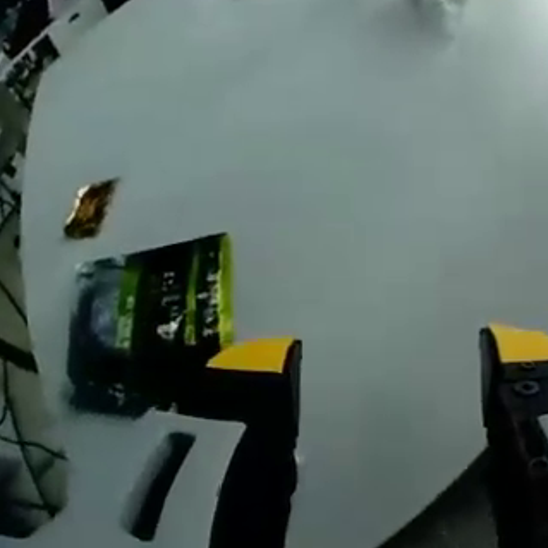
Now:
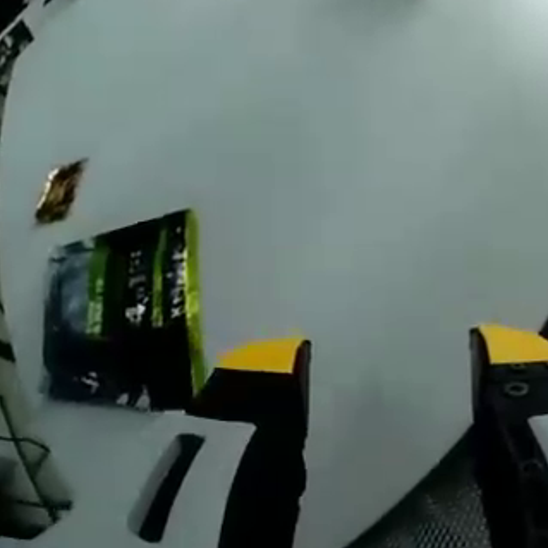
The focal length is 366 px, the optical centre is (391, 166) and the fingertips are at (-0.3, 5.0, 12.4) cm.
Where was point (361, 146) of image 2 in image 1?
[388, 175]
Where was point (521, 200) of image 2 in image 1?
[543, 224]
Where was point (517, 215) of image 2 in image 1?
[540, 239]
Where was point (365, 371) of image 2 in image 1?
[386, 387]
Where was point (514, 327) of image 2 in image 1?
[525, 329]
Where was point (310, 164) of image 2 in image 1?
[339, 192]
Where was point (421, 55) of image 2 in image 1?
[447, 89]
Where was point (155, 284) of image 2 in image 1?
[189, 303]
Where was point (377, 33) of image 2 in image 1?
[401, 64]
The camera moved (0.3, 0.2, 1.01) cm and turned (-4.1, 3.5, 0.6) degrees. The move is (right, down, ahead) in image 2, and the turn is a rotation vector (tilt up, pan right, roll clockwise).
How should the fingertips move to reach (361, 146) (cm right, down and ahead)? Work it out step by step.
In image 1: (388, 175)
Lens distortion: small
Without the rotation = (388, 175) rotated by (4.1, -3.5, -0.6) degrees = (366, 149)
Shift in x = 366 - 361 = 5 px, too small to triangulate
Depth: about 20.7 cm
Right of the camera = (x - centre x) * depth / focal length = (361 - 391) * 20.7 / 366 = -1.7 cm
Down from the camera = (y - centre y) * depth / focal length = (146 - 166) * 20.7 / 366 = -1.1 cm
From the fingertips = (right, down, depth) - fingertips = (-1.7, -1.1, 20.7) - (-0.3, 5.0, 12.4) = (-1.4, -6.1, 8.3) cm
Between the fingers? no
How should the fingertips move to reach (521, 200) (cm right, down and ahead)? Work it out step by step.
In image 1: (543, 224)
Lens distortion: too large to triangulate
Depth: about 17.7 cm
Right of the camera: about 6.6 cm
Down from the camera: about 1.7 cm
From the fingertips = (right, down, depth) - fingertips = (6.6, 1.7, 17.7) - (-0.3, 5.0, 12.4) = (6.9, -3.3, 5.3) cm
Between the fingers? no
